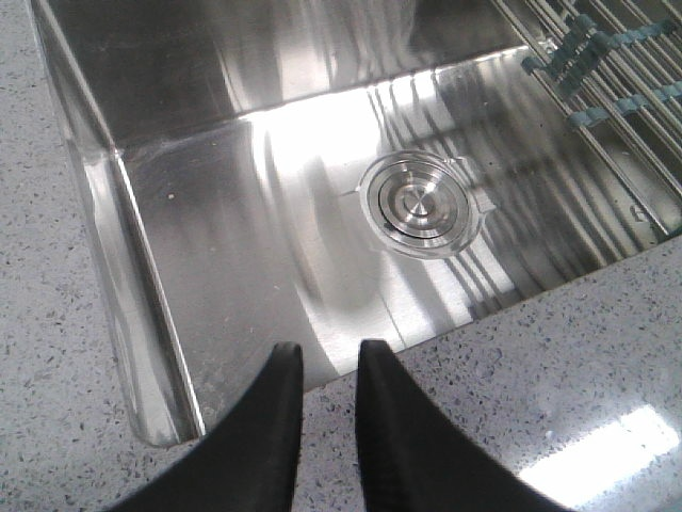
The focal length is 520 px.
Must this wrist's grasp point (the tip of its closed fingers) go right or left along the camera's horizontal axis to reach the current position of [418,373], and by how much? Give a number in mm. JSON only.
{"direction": "right", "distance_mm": 43}

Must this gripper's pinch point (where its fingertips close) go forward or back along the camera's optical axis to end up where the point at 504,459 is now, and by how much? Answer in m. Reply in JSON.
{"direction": "forward", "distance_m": 0.118}

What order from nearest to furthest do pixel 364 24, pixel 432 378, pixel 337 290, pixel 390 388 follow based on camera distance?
pixel 390 388 → pixel 432 378 → pixel 337 290 → pixel 364 24

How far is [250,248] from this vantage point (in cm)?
50.1

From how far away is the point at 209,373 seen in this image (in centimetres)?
43.9

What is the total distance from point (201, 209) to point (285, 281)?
0.359ft

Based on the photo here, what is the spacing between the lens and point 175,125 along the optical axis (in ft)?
1.77

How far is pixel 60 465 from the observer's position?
0.22 metres

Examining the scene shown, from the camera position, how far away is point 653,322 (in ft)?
0.91

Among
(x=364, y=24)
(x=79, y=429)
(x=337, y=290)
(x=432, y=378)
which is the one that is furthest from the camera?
(x=364, y=24)

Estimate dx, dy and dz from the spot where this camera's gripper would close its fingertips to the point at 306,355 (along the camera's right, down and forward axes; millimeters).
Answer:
(-20, 74, 335)

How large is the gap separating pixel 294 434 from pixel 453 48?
0.60 meters

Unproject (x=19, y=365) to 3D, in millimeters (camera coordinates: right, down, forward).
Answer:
(-141, 58, 238)

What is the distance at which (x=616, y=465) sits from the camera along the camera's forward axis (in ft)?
0.79

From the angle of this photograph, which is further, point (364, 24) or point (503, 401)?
point (364, 24)

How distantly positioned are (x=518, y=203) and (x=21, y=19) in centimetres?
47.0

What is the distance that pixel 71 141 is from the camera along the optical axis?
11.88 inches

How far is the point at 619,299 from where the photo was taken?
281 mm

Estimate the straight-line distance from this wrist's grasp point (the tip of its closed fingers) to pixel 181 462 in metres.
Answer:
0.06

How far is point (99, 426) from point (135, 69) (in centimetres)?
35.3

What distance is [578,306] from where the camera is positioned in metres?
0.28

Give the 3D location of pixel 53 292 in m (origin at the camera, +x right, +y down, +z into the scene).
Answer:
(-0.135, 0.027, 0.256)

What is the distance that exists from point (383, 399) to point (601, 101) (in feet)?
1.43

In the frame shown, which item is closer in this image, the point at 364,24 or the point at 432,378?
the point at 432,378

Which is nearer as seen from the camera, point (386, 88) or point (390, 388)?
point (390, 388)

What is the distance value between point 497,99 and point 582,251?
198 millimetres

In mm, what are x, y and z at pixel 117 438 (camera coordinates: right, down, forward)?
(-92, 88, 228)
